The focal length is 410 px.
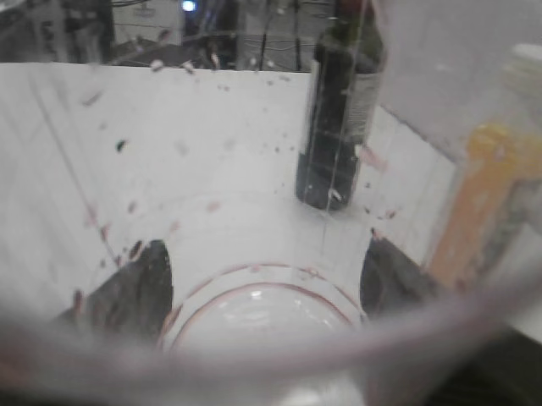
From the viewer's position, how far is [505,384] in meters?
0.06

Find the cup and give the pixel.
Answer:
(259, 317)

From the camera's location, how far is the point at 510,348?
0.07m

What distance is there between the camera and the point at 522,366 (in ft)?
0.21
